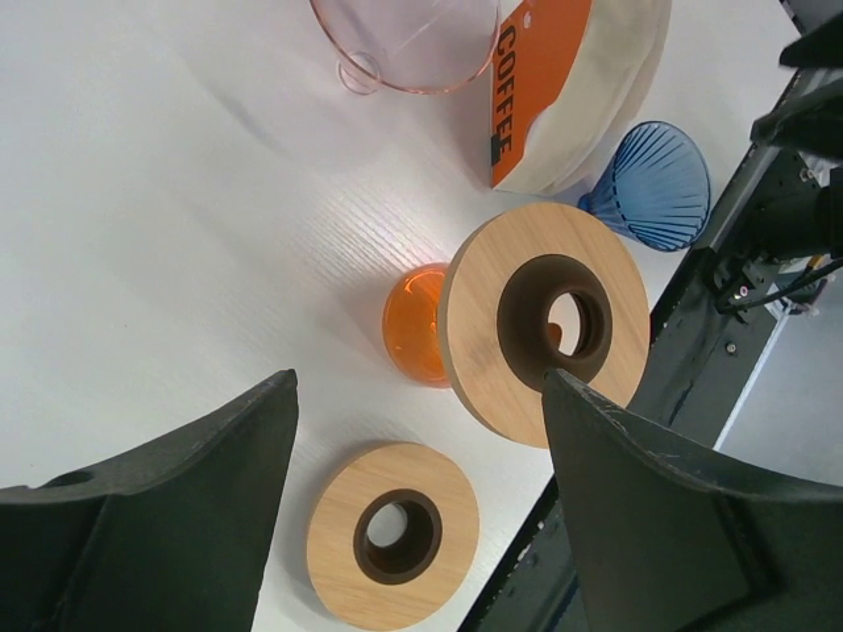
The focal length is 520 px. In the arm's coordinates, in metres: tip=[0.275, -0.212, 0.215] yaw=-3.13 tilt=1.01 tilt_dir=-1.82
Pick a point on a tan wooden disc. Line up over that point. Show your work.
Tan wooden disc: at (405, 474)
Where the gripper would land: (305, 371)
Gap right in the image ≈ 0.062 m
Gap up in the image ≈ -0.069 m
Image right, in the arm's axes = (cos(yaw), sin(yaw)) = (cos(-3.13), sin(-3.13)) = (-1.000, -0.012)
Image up, in the arm's axes = (-sin(yaw), cos(yaw)) = (0.012, -1.000)
Move = gap right × image right + gap up × image up = 0.062 × (-1.000, -0.012) + (-0.069) × (0.012, -1.000) = (-0.063, 0.068) m
Target = tip + move = (0.275, -0.212) + (-0.063, 0.068) = (0.212, -0.144) m
Distance to move = √((-0.063)² + 0.068²) = 0.093 m
Lined up before moving (within 0.02 m)? 0.093 ≥ 0.02, so no
